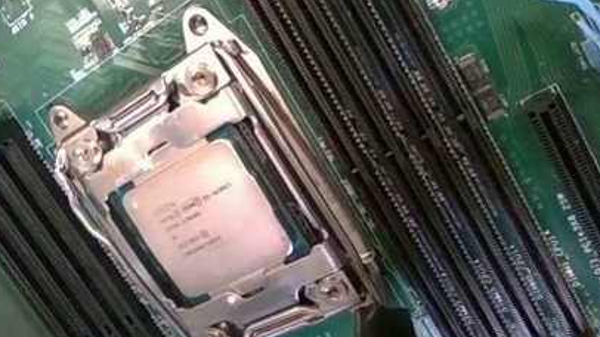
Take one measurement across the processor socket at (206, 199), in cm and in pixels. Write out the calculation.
True span ≈ 8.3 cm
Endpoints: (139, 91), (287, 331)
Span in pixels = sqrt((287 - 139)^2 + (331 - 91)^2) = 282 px
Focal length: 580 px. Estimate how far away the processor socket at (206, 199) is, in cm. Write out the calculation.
Distance = focal length * true span / span in pixels = 580 * 8.3 / 282 = 17.1 cm
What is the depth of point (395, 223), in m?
0.157
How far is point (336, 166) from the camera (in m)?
0.158
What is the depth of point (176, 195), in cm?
16.6
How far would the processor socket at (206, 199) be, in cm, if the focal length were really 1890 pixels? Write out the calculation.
Distance = focal length * true span / span in pixels = 1890 * 8.3 / 282 = 55.6 cm
